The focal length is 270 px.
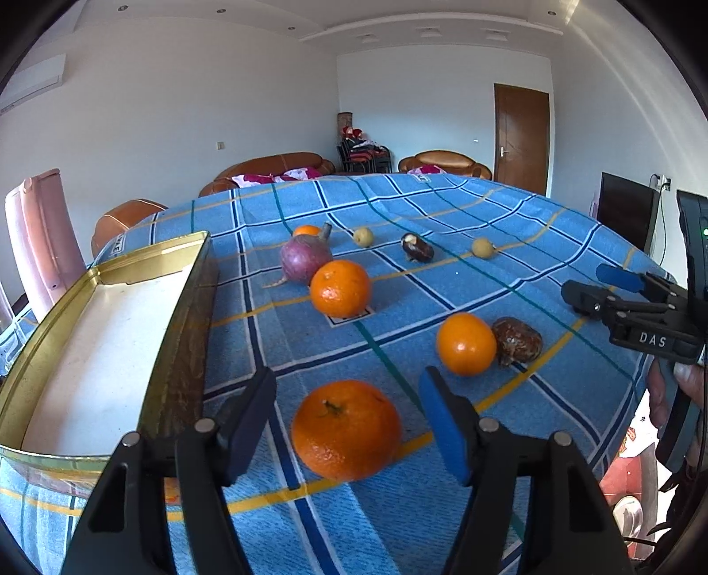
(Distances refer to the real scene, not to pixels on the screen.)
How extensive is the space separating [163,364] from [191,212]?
394 millimetres

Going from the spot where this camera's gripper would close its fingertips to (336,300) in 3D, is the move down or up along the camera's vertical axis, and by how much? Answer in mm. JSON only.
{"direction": "up", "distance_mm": 36}

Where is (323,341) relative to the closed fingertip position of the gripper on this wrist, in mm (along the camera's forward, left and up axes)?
(58, 15, 8)

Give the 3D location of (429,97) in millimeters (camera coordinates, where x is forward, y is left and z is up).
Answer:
(3120, -1286, 3144)

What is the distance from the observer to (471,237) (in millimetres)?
355

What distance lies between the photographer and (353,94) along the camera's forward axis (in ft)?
11.710

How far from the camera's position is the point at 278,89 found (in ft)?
8.719

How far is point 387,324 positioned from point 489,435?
0.454ft

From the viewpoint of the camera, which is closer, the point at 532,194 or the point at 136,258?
the point at 136,258

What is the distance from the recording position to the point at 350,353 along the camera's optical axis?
17.7 centimetres

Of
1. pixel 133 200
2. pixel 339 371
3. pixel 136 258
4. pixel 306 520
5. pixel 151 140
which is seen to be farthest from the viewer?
pixel 151 140

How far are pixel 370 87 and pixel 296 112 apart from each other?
4.727 ft

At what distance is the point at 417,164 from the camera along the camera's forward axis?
339.4 centimetres

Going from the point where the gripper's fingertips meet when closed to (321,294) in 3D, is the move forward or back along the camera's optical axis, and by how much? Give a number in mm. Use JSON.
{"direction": "forward", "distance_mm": 64}

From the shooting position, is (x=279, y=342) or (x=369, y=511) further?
(x=279, y=342)

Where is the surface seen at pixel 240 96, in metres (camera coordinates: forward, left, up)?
(2.262, 1.213, 2.366)

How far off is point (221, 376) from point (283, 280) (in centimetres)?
12.5

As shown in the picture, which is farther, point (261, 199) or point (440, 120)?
point (440, 120)

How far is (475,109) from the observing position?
292.9 centimetres

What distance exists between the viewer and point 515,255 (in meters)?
0.298

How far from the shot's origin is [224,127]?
2.263 m

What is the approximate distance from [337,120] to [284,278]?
4764mm

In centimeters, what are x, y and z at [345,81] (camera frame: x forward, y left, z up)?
(347.8, 1.1, 377.0)

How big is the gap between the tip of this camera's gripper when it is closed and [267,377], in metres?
0.043

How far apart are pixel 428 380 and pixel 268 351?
11.8 cm

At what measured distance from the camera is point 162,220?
15.07 inches

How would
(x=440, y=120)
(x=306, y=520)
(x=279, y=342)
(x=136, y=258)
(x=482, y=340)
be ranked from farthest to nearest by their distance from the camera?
(x=440, y=120) > (x=136, y=258) > (x=279, y=342) > (x=482, y=340) > (x=306, y=520)
